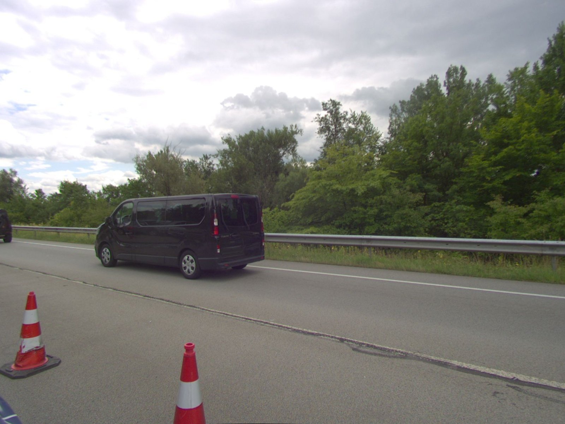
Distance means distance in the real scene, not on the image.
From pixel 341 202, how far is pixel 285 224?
7.11 meters

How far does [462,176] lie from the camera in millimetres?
16942

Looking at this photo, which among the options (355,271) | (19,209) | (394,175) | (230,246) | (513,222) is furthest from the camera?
(19,209)

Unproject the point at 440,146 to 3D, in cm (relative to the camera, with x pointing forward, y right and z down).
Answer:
(1618, 701, -284)

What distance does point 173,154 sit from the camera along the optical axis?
152 ft

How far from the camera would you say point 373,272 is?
8.69 m

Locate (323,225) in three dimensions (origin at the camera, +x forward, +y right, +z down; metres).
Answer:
(16.57, 1.90, 0.59)

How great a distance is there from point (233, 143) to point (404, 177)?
62844 millimetres

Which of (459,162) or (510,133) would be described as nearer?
(510,133)

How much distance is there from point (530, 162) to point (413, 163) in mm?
4134

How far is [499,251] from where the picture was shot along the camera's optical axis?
27.3 feet

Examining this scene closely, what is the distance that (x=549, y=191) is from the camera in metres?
13.4

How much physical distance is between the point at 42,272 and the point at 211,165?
6376 cm

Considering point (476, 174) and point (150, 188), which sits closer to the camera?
point (476, 174)

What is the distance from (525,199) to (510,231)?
1.65 metres

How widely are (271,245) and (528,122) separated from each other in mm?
10709

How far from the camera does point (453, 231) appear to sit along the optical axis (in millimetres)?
13705

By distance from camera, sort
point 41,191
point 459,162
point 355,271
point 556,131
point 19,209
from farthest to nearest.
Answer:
point 41,191 → point 19,209 → point 459,162 → point 556,131 → point 355,271

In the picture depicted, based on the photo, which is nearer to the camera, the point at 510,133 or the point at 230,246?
the point at 230,246

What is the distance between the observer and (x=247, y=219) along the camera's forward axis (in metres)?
7.05

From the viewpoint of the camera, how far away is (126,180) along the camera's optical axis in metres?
41.3

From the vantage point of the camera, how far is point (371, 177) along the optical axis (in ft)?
53.0

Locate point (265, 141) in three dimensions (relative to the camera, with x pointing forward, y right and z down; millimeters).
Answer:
(72883, -3740, -14277)
